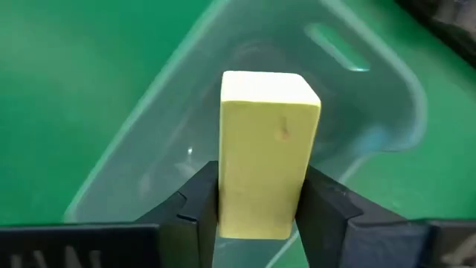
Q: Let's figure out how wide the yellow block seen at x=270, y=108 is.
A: The yellow block seen at x=270, y=108: about 2.9 cm.
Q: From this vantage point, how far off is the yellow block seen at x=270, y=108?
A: It's roughly 7.3 cm from the lens.
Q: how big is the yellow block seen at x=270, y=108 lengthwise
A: I'd guess 6.4 cm.
